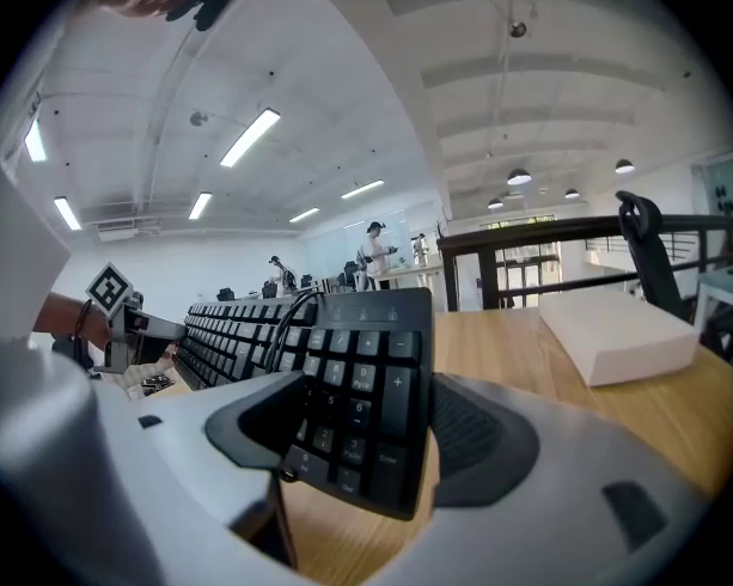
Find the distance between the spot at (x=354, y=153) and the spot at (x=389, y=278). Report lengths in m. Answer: About 3.506 m.
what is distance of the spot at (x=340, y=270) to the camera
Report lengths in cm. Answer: About 632.7 cm.
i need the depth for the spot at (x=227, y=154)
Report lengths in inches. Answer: About 65.4 in.
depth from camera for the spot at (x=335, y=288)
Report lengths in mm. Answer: About 6399 mm.
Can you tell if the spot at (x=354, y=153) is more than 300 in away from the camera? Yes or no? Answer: No.
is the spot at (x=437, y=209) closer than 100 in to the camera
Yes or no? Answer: No.
